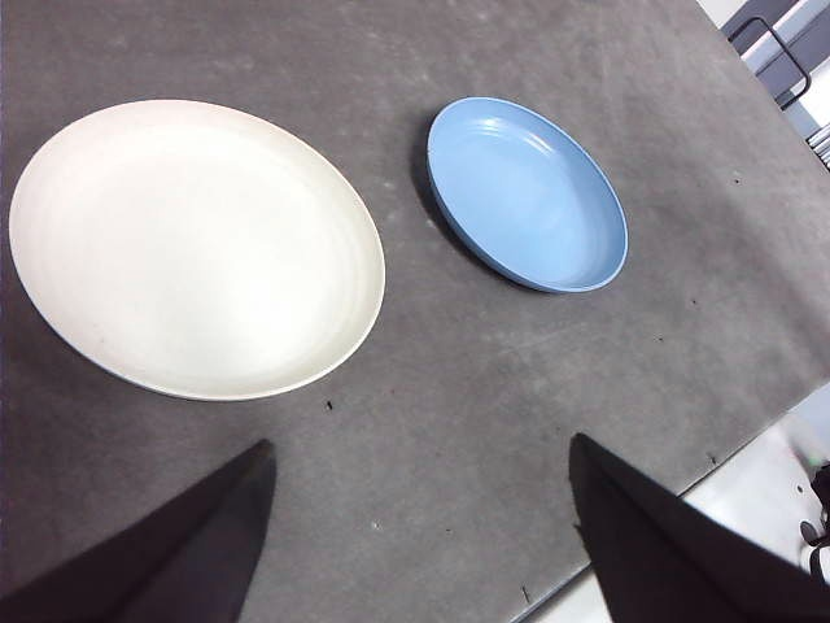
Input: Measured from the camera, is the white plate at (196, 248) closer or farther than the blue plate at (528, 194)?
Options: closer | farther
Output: closer
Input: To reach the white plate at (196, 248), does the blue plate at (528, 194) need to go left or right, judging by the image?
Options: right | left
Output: left
